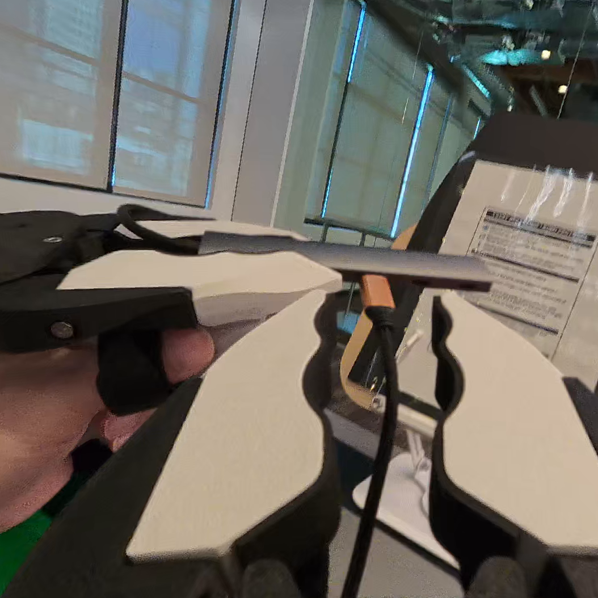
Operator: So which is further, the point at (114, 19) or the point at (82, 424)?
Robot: The point at (114, 19)
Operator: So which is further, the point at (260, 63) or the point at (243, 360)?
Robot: The point at (260, 63)
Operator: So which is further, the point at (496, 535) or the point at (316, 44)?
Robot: The point at (316, 44)
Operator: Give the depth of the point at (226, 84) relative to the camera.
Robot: Approx. 3.47 meters
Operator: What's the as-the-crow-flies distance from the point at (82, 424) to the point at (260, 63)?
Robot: Approx. 3.77 meters
